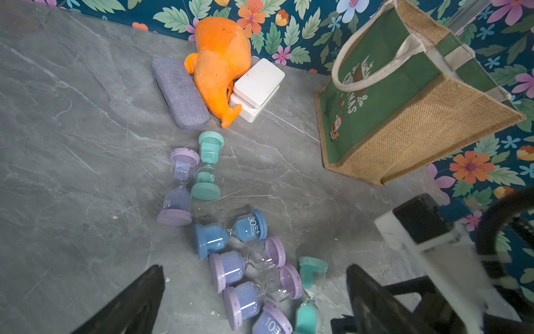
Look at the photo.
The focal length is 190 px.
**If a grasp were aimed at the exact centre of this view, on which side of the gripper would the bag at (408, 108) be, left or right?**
right

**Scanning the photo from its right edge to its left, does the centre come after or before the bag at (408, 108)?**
after

